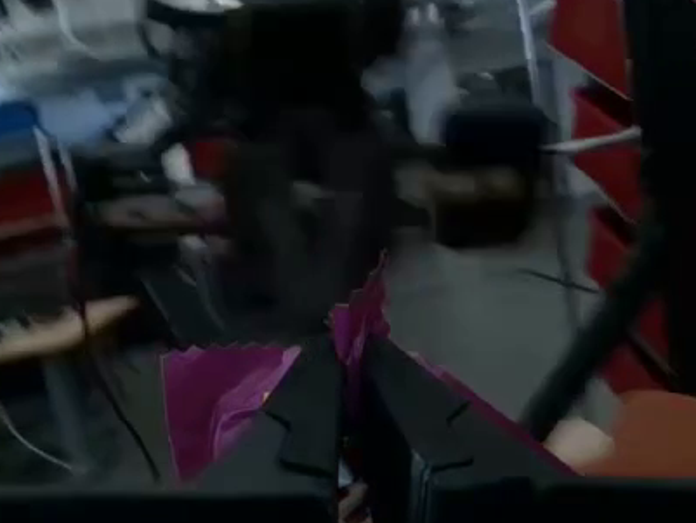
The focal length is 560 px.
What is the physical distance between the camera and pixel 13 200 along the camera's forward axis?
2862 millimetres

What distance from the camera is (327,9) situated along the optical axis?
201 millimetres

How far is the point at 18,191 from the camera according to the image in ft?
9.430

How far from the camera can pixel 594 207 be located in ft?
5.305

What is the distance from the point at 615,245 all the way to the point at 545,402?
3.999 ft

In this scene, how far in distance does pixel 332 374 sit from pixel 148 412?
3.163 metres

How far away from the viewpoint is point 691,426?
41.4 centimetres

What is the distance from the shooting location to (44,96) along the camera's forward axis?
350.5 cm

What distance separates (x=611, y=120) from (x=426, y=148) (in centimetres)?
133.3

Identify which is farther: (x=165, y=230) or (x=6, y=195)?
(x=6, y=195)

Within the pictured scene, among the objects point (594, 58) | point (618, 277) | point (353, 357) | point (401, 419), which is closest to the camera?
point (401, 419)

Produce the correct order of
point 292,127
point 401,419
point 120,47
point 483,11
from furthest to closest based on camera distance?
point 483,11, point 120,47, point 292,127, point 401,419

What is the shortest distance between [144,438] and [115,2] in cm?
278.9

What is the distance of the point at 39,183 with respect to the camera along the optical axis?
2902 millimetres

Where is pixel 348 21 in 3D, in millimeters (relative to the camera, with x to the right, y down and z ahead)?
(0, -87, 204)

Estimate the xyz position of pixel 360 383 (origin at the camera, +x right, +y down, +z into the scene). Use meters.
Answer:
(0.002, 0.019, 0.089)

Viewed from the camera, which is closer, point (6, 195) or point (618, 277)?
point (618, 277)

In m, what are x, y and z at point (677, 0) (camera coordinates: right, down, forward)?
(0.226, -0.180, 0.415)

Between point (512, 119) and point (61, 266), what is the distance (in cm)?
283.6

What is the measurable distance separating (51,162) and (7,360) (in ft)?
4.552

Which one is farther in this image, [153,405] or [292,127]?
[153,405]

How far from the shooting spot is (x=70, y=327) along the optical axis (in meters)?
2.195

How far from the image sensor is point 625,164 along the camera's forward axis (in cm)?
132.7
